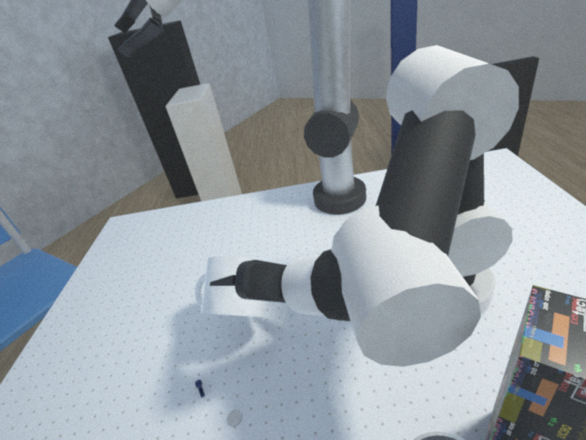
Input: How far is the point at <302, 410> from where the picture was taken? A rough figure will do.
Output: 43 centimetres.
Input: What's the distance to the coin located at <234, 418> from the camera position? A rough figure will do.
Output: 43 centimetres.
Input: Which one is farther, camera-wise: the point at <190, 234> or the point at <502, 243>?
Output: The point at <190, 234>.
Input: Could you estimate how far the point at <27, 286> is from the camera? A rough figure will do.
Output: 118 centimetres.
Input: What's the camera's distance to the point at <209, 312>? A rough figure will do.
Output: 46 centimetres.
Input: How long would a straight line from the coin located at <234, 418> to the point at <313, 173> be? A rough figure will do.
Output: 212 centimetres.
Input: Would you say the point at <105, 189> lies more than 400 centimetres from where the camera is? Reply YES or NO.
Output: NO.
Input: How far away does the point at <313, 173> sit from the point where this was shot? A rough figure will do.
Output: 246 centimetres.
